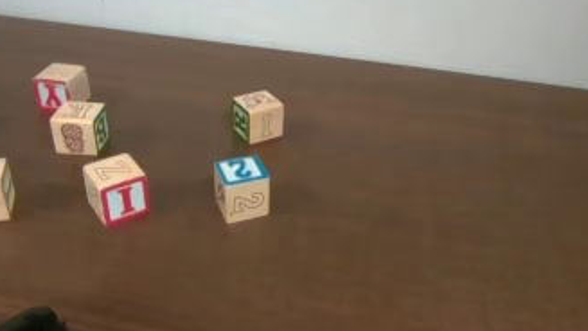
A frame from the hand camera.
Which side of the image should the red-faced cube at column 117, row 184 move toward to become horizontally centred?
right
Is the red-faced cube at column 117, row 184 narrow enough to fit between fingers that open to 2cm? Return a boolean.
false
